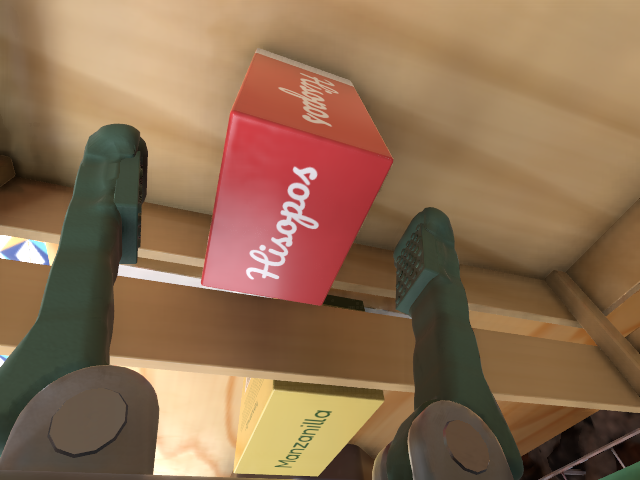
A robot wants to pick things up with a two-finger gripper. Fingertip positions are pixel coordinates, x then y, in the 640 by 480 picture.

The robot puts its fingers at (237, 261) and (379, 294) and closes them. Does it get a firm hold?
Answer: No

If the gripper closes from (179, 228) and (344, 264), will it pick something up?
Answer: Yes

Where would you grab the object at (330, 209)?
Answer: [[175, 141], [388, 199]]

